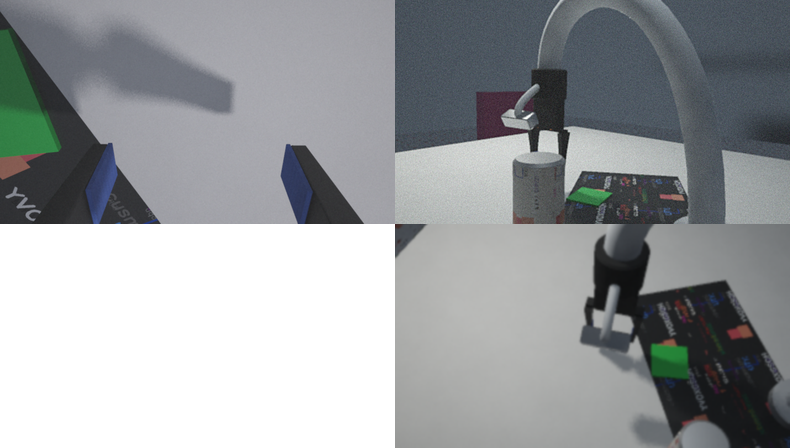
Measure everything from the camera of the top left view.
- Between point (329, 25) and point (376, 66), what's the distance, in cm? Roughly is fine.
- ~3 cm.
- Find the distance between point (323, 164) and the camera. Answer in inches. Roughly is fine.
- ~7 in.
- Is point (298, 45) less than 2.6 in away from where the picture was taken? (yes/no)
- No.
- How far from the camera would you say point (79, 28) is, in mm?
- ~132 mm.
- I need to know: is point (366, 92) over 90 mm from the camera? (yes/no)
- Yes.
